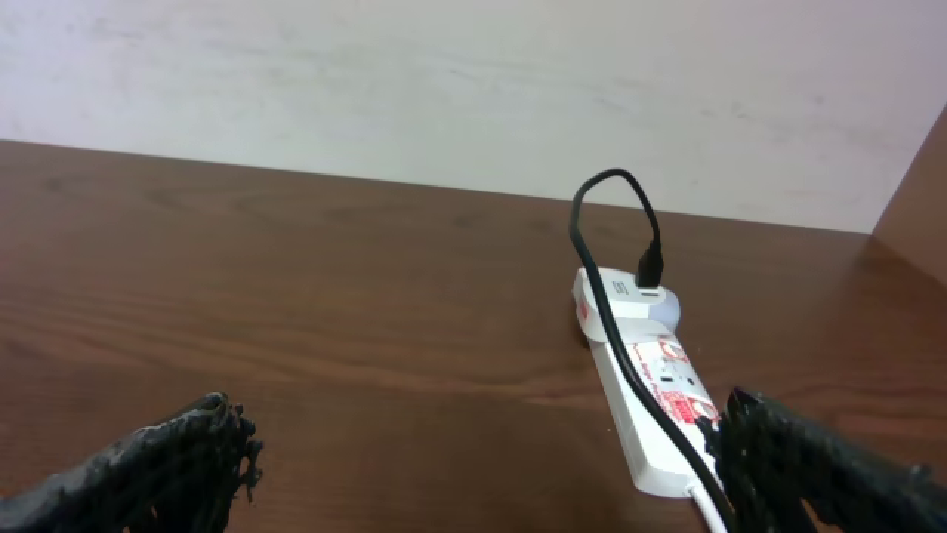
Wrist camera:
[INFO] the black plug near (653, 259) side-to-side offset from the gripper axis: right by 5.2 inches
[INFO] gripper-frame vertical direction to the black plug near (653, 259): down
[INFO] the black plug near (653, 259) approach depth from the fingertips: 9.8 inches
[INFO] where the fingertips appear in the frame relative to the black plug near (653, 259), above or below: below
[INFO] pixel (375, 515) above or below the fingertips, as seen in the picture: below
